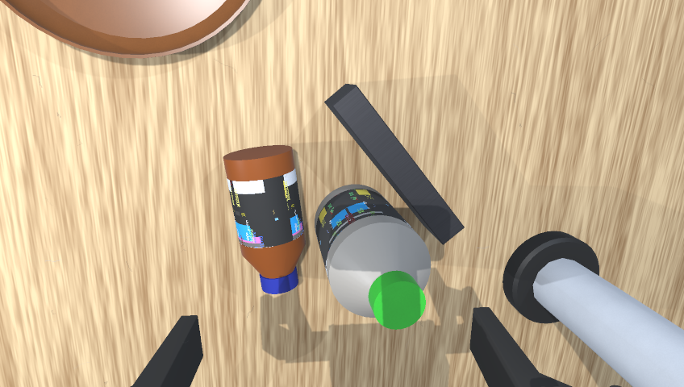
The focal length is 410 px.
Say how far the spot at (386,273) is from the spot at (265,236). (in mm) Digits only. 102
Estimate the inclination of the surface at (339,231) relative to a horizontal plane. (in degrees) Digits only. 90
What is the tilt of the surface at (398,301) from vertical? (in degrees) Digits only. 90
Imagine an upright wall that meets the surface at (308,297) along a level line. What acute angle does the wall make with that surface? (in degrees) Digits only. 90
